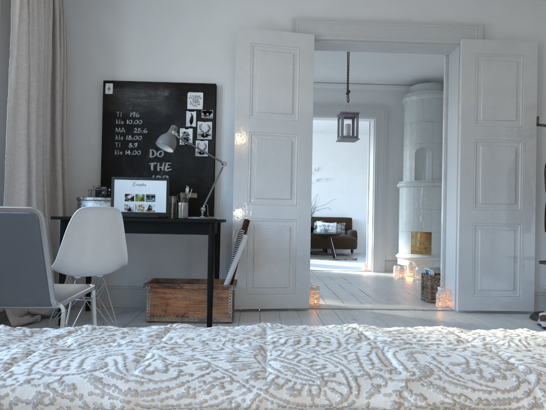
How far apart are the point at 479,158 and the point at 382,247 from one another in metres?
3.20

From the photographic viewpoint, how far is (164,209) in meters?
3.66

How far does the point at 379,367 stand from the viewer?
21.2 inches

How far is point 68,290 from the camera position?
198cm

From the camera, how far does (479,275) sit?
404 centimetres

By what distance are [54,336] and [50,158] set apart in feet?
11.3

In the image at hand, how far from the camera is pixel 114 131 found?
3.98 metres

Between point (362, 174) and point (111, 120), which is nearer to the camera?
point (111, 120)

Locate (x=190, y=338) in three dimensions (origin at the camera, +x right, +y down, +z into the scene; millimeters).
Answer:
(-112, 168, 637)

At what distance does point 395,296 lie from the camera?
4846 millimetres

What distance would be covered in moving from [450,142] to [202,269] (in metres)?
2.50

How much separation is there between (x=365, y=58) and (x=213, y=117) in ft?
9.26

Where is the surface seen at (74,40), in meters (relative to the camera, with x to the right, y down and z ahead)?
(-1.69, -1.48, 4.03)

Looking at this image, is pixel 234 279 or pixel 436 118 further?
pixel 436 118

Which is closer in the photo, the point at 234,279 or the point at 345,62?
the point at 234,279

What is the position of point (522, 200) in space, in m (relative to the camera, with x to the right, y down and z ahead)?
(2.14, -0.11, 4.06)

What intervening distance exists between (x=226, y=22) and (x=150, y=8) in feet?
2.19

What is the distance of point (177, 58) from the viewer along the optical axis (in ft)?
13.3

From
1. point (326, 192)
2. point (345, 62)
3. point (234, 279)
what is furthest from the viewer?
point (326, 192)

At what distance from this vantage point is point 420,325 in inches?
139

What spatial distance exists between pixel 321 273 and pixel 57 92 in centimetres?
434

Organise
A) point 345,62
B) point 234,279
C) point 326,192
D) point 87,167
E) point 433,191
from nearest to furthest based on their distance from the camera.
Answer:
point 234,279 < point 87,167 < point 345,62 < point 433,191 < point 326,192

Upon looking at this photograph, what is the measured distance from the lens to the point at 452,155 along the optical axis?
424 centimetres
